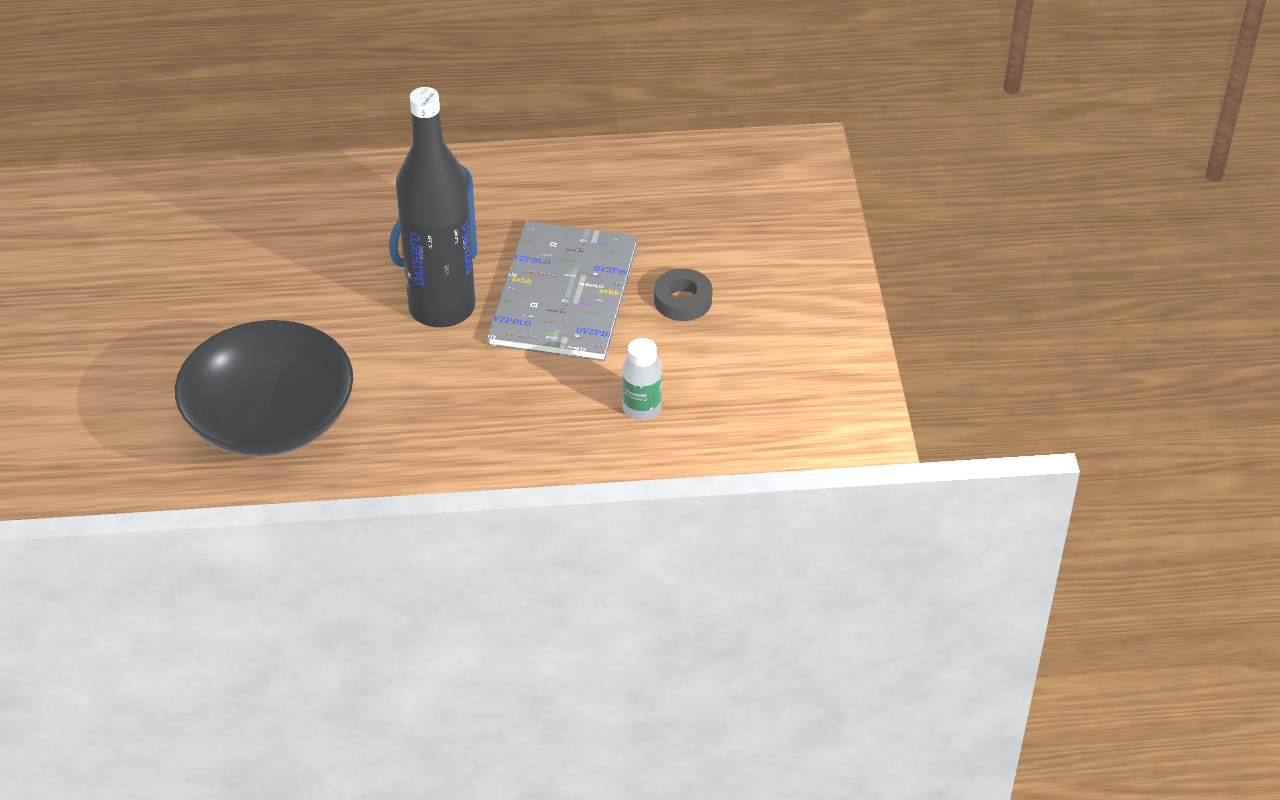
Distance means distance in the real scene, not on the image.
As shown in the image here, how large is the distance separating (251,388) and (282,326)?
0.248 feet

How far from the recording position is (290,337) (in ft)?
8.270

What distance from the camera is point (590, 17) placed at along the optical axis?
4.060 m

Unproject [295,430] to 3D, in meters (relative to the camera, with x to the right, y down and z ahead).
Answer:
(-0.369, 0.033, 2.470)

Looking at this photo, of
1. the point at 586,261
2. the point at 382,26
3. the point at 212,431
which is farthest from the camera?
the point at 382,26

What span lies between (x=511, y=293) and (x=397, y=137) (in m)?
1.300

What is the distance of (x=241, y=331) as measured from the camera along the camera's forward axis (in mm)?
2513

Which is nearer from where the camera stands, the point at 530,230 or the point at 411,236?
the point at 411,236

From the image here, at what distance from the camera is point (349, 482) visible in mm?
2425

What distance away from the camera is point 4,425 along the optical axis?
8.136 feet

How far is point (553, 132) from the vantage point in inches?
151.42

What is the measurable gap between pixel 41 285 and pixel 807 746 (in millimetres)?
1104

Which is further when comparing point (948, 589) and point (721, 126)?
point (721, 126)

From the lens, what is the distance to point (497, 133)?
3.844 m

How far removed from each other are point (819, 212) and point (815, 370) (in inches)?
10.21

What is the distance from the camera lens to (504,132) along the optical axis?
3.846 m

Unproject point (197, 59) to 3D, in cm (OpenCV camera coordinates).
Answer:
(-76.4, -58.8, 397.7)

